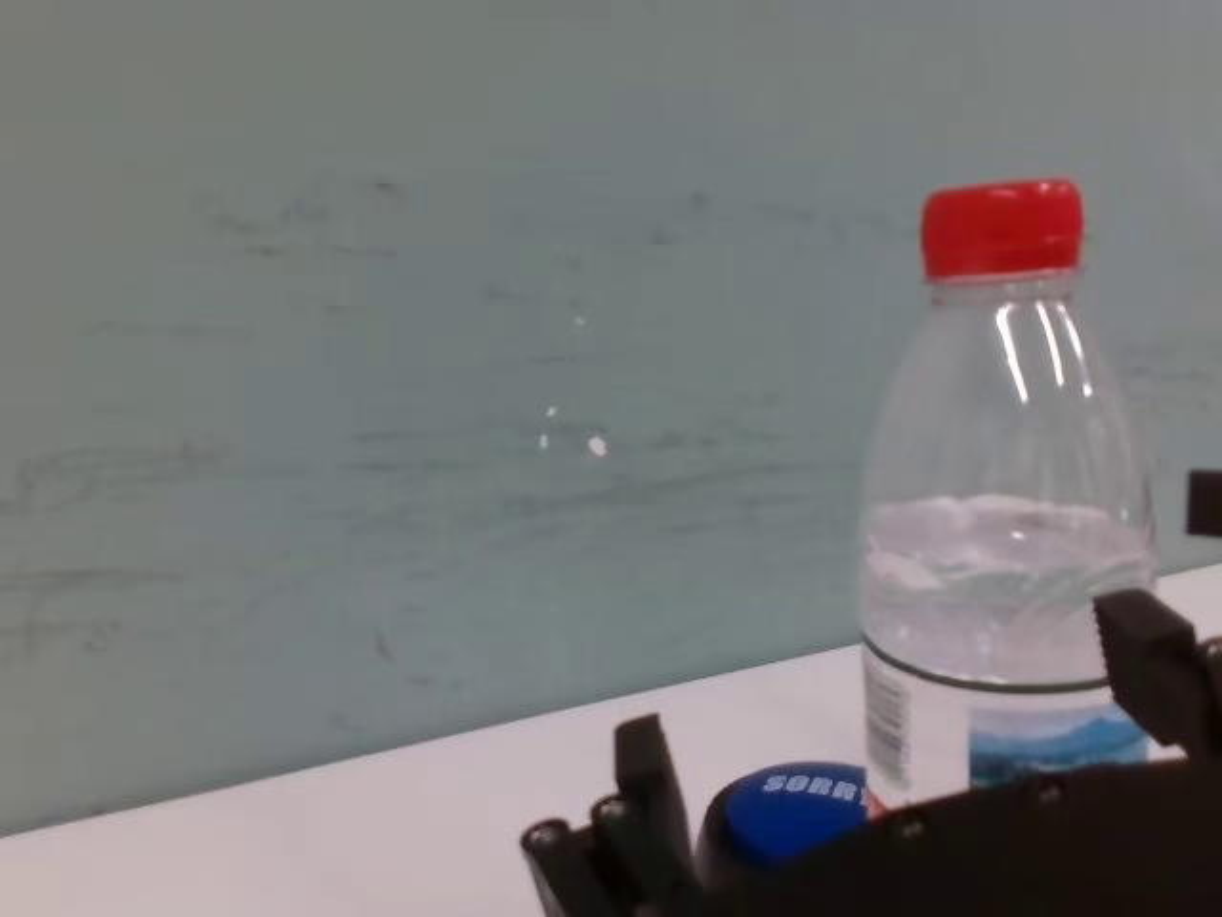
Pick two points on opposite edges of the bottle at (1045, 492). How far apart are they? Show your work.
Actual size ≈ 6.0 cm
Opposite edges: (864, 501), (1148, 488)
Size in pixels = √((1148 - 864)² + (501 - 488)²) = 284 px
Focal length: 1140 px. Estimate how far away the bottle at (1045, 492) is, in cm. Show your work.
Depth = focal length × actual size / size in pixels = 1140 × 6.0 / 284 = 24.1 cm
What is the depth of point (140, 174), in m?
0.427
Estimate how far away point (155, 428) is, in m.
0.445
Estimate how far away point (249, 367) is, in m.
0.455
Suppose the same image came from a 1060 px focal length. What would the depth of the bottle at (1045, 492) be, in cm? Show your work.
Depth = focal length × actual size / size in pixels = 1060 × 6.0 / 284 = 22.4 cm
